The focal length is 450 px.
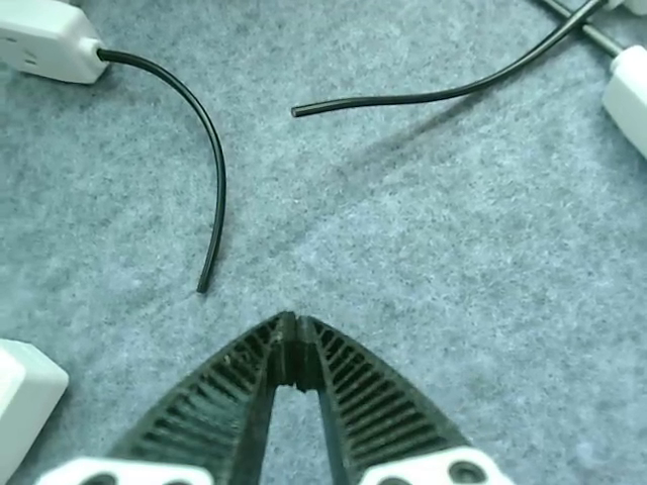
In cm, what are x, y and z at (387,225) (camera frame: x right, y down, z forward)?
(1.9, -0.6, 17.1)

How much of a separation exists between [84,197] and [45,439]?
0.099 m

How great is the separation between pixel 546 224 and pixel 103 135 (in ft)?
0.636

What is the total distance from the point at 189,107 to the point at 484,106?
0.422 ft

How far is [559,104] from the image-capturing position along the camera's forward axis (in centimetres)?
17.3

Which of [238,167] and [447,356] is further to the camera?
[238,167]

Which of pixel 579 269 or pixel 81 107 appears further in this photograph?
pixel 81 107

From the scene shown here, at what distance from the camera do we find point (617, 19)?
18.0 cm

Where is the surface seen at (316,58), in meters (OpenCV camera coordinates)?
(-0.009, -0.082, 0.203)

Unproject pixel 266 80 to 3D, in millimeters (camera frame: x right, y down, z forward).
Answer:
(-32, -73, 205)

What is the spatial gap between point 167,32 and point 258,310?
151mm

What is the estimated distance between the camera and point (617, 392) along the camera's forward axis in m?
0.138

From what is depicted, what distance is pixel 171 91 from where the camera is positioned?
0.213 meters

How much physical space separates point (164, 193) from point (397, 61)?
0.375 ft

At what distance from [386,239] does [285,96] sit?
0.266ft

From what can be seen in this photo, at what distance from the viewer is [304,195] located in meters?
0.182

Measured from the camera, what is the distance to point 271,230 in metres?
0.179

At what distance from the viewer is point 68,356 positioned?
179 mm

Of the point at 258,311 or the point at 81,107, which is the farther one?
the point at 81,107

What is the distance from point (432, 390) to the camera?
0.149 metres

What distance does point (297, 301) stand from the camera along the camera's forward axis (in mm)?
168
